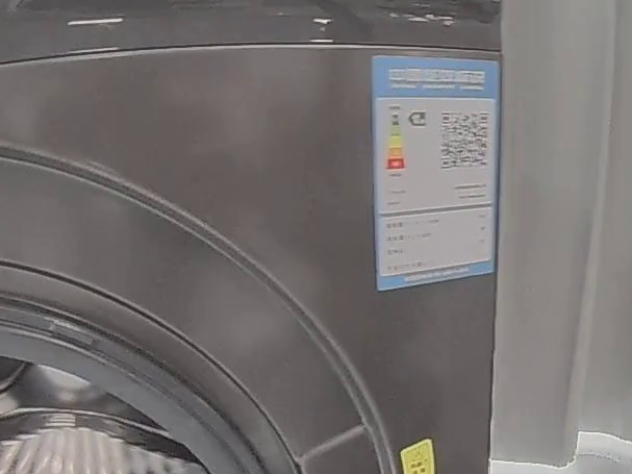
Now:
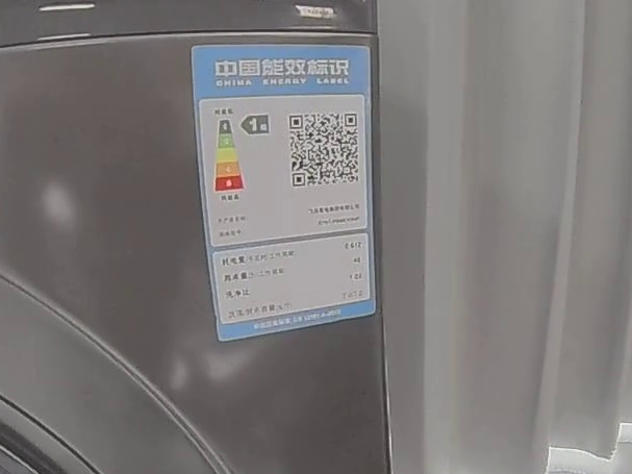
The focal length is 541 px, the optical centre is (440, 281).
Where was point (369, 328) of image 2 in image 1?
[489, 284]
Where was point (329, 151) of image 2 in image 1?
[468, 142]
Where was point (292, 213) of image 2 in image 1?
[439, 189]
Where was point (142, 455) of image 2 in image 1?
[301, 389]
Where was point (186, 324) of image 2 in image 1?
[354, 275]
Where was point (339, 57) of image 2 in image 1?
[477, 69]
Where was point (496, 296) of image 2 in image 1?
[530, 284]
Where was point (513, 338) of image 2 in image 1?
[546, 323]
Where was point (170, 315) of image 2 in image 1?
[342, 268]
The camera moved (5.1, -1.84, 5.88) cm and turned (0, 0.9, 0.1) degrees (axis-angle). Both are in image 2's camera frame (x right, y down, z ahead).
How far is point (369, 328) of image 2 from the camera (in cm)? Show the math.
In image 1: (489, 284)
Lens distortion: small
With the camera's turn undone = (489, 284) rotated by (0, -0.9, -0.1) degrees = (480, 284)
Parallax in x = 480 - 369 = 111 px
Pixels from centre = 480 - 440 = 40 px
Depth = (focal length · move right - pixels from centre · move ahead) / parallax = (541 · 5.1 - 40 · 5.88) / 111 = (2759.1 - 235.2) / 111 = 2523.9 / 111 = 22.7 cm
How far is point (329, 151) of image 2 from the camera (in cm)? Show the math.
In image 1: (468, 142)
Lens distortion: small
With the camera's turn undone = (468, 142) rotated by (0, -0.9, -0.1) degrees = (459, 142)
Parallax in x = 459 - 329 = 130 px
Pixels from centre = 459 - 440 = 19 px
Depth = (focal length · move right - pixels from centre · move ahead) / parallax = (541 · 5.1 - 19 · 5.88) / 130 = (2759.1 - 111.72) / 130 = 2647.38 / 130 = 20.4 cm
